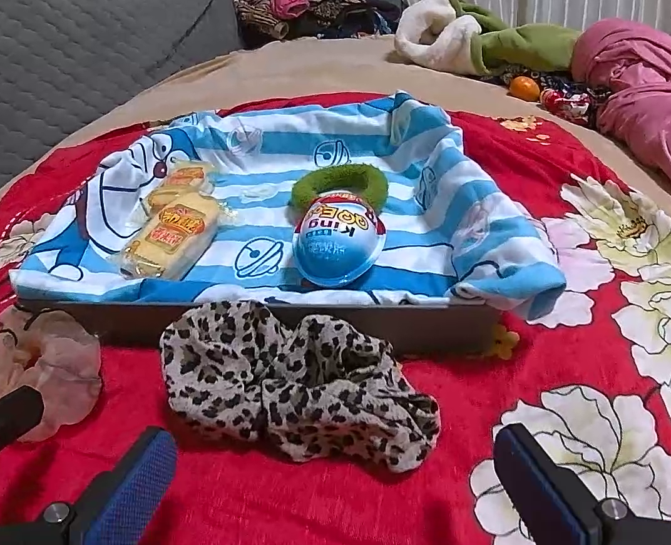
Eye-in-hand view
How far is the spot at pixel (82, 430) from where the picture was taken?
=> Estimated at 0.157 meters.
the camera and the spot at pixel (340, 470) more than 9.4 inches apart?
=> No.
